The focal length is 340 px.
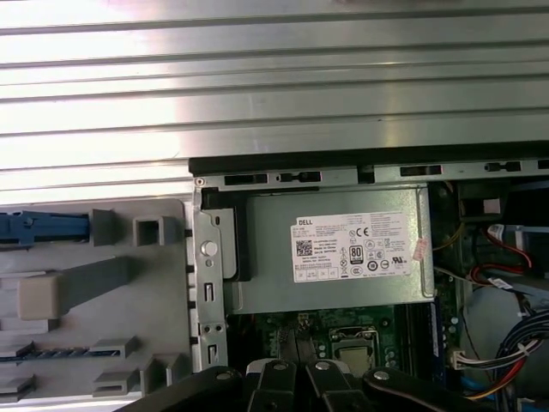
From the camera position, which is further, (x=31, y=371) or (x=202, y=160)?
(x=31, y=371)

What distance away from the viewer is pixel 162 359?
0.36 metres

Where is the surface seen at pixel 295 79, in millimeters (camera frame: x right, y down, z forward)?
(24, -149, 386)

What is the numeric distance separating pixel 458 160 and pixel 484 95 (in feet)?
0.77

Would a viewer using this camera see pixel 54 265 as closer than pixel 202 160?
No

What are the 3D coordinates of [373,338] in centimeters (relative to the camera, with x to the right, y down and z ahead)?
(10.4, 13.6, 35.6)

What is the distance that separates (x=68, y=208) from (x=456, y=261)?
0.43 m

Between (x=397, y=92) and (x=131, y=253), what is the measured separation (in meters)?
0.35

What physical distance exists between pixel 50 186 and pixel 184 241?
16.4 cm

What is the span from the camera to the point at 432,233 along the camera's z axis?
0.37 m

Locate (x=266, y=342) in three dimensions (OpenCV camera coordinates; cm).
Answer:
(-0.9, 13.7, 35.0)

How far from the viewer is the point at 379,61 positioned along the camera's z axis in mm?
388

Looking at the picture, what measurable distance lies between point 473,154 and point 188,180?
278mm

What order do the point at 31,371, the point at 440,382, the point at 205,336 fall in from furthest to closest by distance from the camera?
1. the point at 31,371
2. the point at 440,382
3. the point at 205,336

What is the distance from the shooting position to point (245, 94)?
38.4cm

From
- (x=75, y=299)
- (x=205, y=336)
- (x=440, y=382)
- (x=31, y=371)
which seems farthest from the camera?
(x=31, y=371)

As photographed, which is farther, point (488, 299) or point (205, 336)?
point (488, 299)

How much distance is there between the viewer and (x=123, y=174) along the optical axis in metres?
0.38

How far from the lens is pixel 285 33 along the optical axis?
0.39 m

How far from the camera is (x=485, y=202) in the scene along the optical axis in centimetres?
23.1

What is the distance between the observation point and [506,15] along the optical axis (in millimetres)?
392

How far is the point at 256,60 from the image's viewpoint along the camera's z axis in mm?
385

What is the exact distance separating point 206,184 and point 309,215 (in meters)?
0.07
